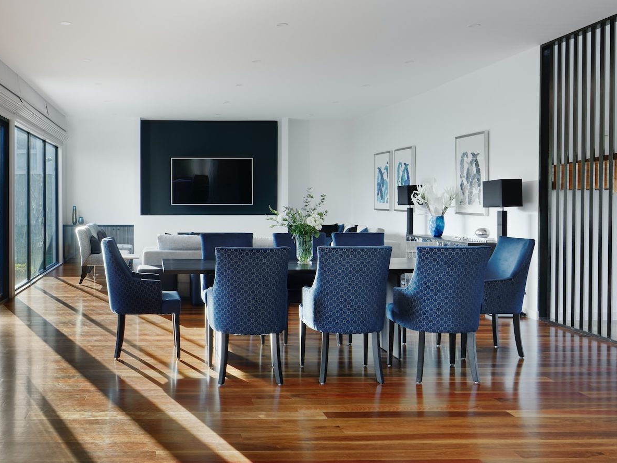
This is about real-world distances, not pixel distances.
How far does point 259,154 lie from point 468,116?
5.02 meters

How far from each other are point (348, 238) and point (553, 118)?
7.97 ft

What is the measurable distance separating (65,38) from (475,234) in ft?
15.5

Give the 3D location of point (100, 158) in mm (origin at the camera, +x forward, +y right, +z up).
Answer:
(11383, -3788, 1323)

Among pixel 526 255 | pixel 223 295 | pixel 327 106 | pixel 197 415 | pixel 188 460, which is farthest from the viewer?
pixel 327 106

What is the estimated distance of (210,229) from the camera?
11.6m

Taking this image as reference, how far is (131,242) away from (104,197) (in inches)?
37.4

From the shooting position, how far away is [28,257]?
8624 millimetres

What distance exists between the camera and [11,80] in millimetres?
6949

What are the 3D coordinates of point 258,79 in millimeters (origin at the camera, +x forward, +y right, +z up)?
(7742, -620, 1873)

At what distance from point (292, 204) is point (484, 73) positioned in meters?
5.34

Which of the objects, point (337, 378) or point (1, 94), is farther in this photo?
point (1, 94)

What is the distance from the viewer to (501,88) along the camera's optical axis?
6863 millimetres

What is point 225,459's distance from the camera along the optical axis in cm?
279

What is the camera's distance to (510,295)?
15.5ft

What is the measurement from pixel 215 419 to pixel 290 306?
381cm

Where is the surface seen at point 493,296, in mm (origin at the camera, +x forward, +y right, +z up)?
(4657, 1362, -482)

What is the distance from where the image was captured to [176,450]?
2.89 metres

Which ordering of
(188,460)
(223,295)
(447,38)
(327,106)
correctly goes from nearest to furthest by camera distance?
(188,460)
(223,295)
(447,38)
(327,106)

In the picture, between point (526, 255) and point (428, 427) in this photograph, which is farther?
point (526, 255)

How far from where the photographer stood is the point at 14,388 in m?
3.79

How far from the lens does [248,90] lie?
28.1ft
